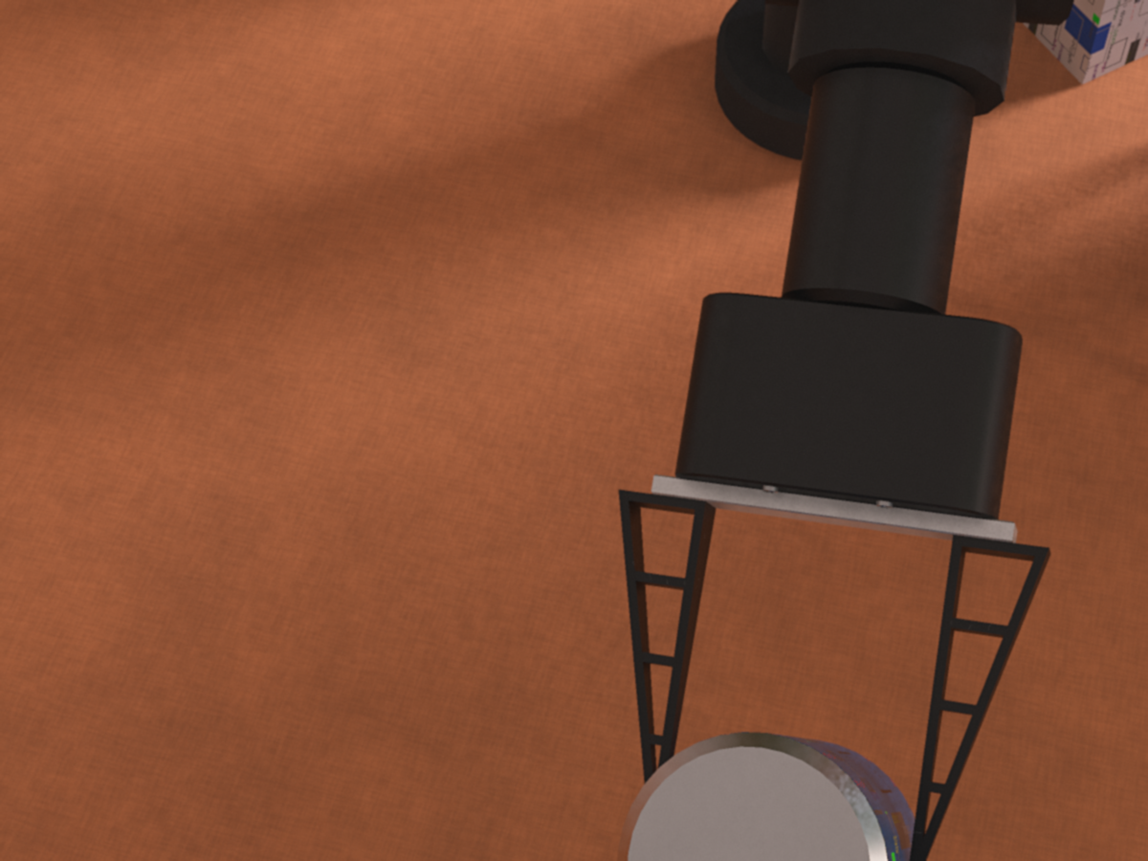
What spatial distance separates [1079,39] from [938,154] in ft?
1.653

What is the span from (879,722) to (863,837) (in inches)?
13.48

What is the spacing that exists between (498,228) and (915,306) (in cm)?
46.2

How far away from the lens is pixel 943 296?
23.12 inches

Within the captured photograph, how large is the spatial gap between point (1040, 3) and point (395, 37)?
1.815ft

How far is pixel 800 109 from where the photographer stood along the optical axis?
1008 millimetres

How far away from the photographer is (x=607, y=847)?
826 mm

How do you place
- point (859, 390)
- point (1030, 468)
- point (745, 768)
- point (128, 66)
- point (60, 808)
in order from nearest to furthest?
point (745, 768) → point (859, 390) → point (60, 808) → point (1030, 468) → point (128, 66)

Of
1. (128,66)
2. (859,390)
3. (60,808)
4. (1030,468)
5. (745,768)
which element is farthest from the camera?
(128,66)

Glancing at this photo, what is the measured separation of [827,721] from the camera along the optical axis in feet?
2.808

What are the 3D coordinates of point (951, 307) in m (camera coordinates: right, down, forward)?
(0.188, -0.061, 0.979)

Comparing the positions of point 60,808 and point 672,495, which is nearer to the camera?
point 672,495

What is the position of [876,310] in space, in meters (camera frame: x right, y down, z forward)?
(0.089, -0.035, 0.578)

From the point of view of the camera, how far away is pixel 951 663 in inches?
34.26

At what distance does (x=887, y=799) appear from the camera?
1.870ft

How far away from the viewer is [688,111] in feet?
3.464

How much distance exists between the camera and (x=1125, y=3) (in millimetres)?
1020

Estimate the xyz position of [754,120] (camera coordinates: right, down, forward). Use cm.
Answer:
(9.4, -16.2, 102.4)

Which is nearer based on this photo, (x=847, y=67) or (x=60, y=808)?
(x=847, y=67)

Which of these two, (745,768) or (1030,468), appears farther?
(1030,468)

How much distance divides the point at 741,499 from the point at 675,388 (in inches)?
14.53

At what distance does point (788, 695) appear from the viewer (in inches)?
33.99

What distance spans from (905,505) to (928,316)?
5.6 centimetres
